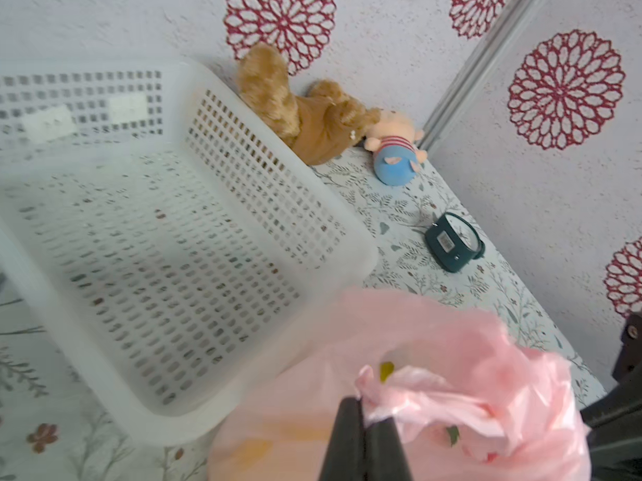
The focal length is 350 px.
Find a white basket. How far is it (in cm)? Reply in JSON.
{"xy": [162, 228], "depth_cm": 38.1}
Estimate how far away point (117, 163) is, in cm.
40.4
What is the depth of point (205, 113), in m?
0.434
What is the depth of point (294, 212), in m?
0.415
